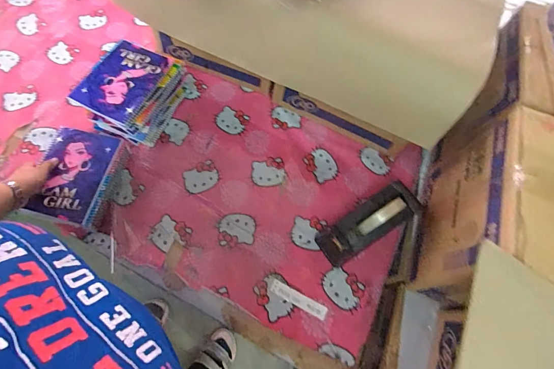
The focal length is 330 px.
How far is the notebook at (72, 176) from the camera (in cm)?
70.0
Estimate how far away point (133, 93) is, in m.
0.734
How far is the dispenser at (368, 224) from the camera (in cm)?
65.8
